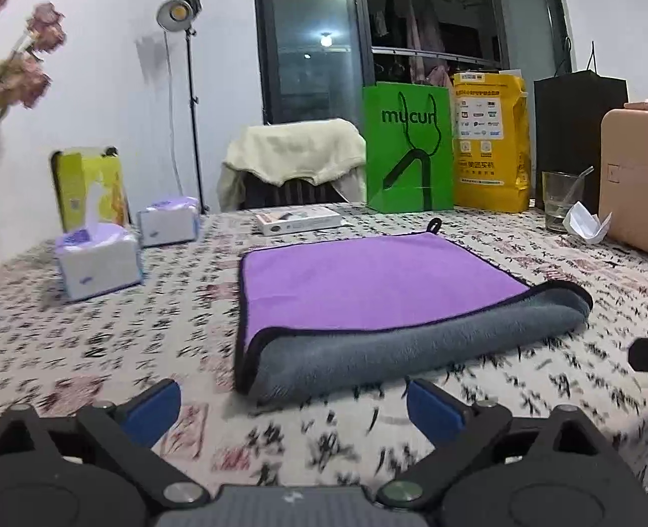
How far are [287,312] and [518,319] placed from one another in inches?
7.28

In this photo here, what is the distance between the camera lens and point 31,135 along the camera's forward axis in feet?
2.275

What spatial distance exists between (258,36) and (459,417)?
7.376 feet

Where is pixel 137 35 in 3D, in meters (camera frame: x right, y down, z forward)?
(-0.877, -1.142, 1.431)

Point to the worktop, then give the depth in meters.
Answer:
(44, 357), 0.242 meters

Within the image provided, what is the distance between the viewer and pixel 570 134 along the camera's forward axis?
63.0 centimetres

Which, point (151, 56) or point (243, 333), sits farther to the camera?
point (151, 56)

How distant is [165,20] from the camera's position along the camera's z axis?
139.3 centimetres

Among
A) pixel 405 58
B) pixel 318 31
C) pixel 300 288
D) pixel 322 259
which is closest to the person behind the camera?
pixel 300 288

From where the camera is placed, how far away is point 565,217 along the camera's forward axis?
52.9 centimetres

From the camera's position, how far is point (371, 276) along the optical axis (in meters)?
0.385

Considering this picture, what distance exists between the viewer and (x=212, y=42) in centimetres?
171.1

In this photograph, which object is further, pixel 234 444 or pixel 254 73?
pixel 254 73

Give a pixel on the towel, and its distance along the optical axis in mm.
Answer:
[376,301], 326 mm

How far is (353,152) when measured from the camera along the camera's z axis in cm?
151.7

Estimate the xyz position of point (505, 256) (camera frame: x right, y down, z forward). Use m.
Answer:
(0.239, -0.012, 0.453)

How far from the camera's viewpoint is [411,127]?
0.704m

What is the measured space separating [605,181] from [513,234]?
8.39 inches

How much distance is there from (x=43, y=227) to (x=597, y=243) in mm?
1198
